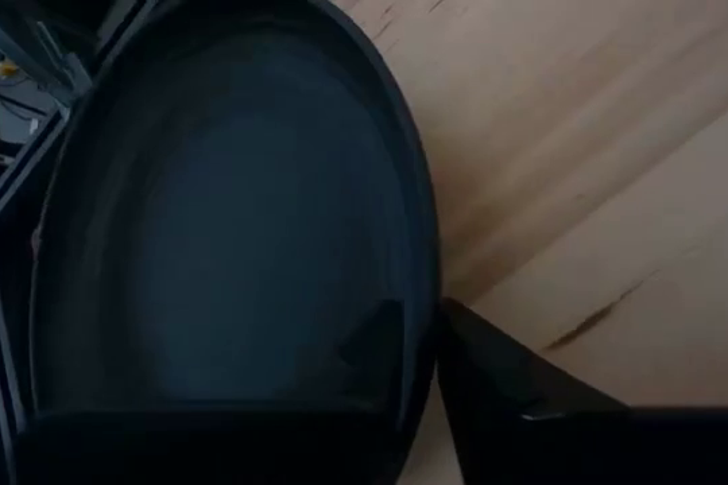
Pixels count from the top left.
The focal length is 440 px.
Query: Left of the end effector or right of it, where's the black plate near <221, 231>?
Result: left
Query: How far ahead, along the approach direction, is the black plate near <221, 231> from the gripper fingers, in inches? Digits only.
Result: 2.2
